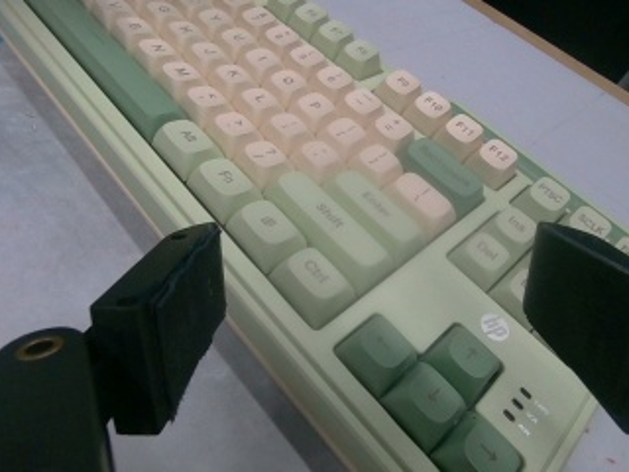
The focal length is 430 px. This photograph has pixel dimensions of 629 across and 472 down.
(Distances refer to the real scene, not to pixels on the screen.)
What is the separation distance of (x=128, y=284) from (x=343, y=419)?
0.230ft

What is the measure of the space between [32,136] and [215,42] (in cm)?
8.8

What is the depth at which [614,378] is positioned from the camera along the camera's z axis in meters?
0.07

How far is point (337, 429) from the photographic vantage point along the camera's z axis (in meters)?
0.12

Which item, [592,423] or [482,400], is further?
[592,423]

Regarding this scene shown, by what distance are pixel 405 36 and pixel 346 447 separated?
30.4cm

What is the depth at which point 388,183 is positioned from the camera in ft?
0.54

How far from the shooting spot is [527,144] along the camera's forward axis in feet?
0.87

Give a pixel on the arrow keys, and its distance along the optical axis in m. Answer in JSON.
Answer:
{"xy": [437, 386], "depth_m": 0.114}

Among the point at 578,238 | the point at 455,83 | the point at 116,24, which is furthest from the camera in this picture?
the point at 455,83

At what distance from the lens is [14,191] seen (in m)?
0.16

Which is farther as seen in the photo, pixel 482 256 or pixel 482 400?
pixel 482 256

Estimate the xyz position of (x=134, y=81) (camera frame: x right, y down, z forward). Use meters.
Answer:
(-0.070, -0.060, 0.171)

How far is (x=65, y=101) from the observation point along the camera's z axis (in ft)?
0.58

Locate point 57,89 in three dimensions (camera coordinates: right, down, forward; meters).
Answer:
(-0.104, -0.060, 0.180)

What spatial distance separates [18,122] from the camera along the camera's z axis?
18.2 cm

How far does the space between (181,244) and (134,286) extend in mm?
16

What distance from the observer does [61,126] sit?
7.30 inches
